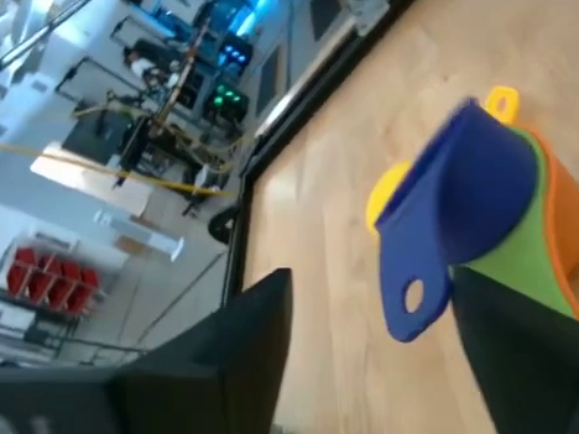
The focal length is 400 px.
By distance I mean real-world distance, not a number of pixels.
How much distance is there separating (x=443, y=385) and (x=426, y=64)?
30.5cm

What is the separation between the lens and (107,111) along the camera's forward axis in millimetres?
4135

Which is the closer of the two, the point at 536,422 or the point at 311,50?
the point at 536,422

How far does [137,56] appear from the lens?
15.616ft

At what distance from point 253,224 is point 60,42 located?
4.920 m

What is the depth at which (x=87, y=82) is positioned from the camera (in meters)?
4.564

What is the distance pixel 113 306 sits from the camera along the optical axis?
181.35 inches

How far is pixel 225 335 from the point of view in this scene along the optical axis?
0.071 m

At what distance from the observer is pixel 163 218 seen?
4.801m

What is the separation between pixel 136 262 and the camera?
4.764 m

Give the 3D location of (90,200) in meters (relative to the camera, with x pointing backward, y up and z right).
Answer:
(-4.640, 0.173, -2.157)

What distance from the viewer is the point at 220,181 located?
4.440m

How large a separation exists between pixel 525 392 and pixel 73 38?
5405 mm

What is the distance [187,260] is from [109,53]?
2.499 metres

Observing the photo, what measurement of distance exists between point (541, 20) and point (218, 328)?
0.331 m

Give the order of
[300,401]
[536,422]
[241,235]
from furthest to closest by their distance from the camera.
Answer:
[241,235] → [300,401] → [536,422]

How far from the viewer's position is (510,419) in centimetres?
7.3

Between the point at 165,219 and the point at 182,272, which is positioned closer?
the point at 182,272

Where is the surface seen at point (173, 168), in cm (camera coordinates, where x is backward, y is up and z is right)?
(-448.1, 51.7, -122.9)

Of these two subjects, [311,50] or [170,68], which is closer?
[311,50]

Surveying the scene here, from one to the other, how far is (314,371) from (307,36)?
4227mm

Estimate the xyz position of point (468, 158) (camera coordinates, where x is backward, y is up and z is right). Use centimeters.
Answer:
(-13.7, 2.1, 6.4)

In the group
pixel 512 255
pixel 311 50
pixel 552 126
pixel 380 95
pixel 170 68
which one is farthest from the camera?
pixel 170 68
